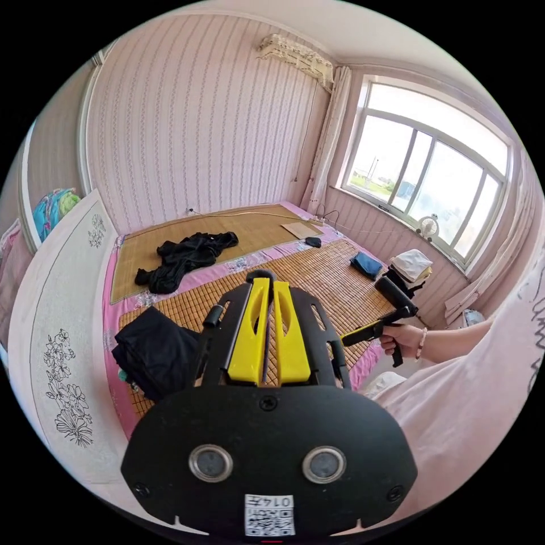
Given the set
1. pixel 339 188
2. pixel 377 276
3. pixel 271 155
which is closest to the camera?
pixel 377 276

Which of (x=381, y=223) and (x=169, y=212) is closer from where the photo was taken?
(x=169, y=212)

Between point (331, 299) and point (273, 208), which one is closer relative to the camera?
point (331, 299)

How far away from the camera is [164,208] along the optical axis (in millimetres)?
1414

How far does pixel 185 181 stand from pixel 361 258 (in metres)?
1.970

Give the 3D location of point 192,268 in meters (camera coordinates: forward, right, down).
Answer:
(1.015, -0.560, -0.056)

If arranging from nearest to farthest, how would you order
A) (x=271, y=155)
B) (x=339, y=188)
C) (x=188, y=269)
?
(x=188, y=269) → (x=271, y=155) → (x=339, y=188)

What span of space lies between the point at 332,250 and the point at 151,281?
153.6cm

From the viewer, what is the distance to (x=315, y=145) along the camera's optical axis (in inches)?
75.81

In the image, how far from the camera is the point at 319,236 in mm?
1667

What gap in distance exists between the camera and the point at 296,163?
6.612 feet

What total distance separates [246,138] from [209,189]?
74.6cm

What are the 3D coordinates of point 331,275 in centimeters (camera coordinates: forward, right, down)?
(121.9, 45.5, -1.6)

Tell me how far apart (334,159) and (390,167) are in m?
0.862

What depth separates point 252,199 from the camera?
2041 mm

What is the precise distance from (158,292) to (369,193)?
2775 millimetres

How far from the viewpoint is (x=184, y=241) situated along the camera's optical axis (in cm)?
116.6

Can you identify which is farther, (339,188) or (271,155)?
(339,188)

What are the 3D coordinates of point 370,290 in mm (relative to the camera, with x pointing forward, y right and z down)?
(1161, 788, 109)

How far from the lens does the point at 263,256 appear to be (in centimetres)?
125.6

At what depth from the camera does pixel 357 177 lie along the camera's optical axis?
1.971 meters

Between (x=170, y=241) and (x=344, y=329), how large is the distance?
1504 mm

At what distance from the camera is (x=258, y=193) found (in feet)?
6.638
